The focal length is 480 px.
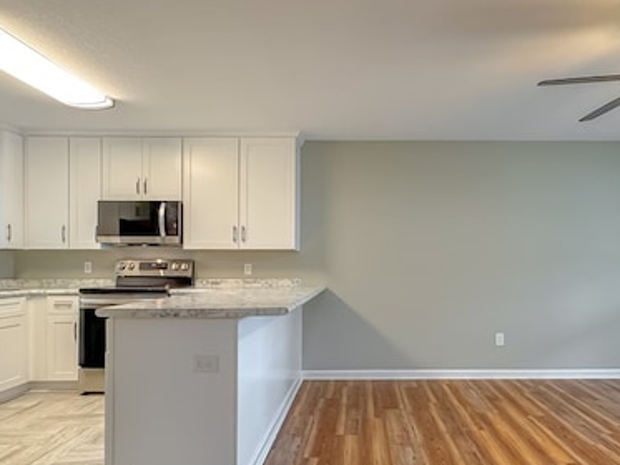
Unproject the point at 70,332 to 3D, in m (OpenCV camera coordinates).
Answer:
(-2.11, 0.94, 4.76)

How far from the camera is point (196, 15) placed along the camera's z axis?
266 cm

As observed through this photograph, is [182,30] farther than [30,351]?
No

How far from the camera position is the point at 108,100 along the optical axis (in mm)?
4100

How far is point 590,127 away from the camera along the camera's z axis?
425 centimetres

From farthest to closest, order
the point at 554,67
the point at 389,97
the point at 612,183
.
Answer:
the point at 612,183, the point at 389,97, the point at 554,67

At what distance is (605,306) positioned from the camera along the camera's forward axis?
4584 mm

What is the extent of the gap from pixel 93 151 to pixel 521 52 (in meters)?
4.04

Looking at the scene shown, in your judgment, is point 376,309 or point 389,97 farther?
point 376,309

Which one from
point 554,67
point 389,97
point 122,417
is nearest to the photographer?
point 122,417

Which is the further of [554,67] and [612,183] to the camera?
[612,183]

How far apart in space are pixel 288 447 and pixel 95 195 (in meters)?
3.29

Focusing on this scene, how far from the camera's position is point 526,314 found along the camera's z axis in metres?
4.70

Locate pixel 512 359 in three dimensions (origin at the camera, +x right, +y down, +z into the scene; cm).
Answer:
(212, 133, 468)

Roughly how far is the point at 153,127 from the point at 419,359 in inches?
134

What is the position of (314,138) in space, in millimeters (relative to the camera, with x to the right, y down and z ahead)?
(97, -931, 5049)

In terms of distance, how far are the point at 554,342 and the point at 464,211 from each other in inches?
65.7

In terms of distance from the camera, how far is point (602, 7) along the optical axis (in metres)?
2.24

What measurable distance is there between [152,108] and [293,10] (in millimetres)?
2121

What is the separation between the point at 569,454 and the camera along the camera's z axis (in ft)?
8.69

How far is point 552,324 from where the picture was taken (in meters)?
4.65

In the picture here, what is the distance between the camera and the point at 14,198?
5.15m

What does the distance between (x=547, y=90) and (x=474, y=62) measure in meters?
0.80
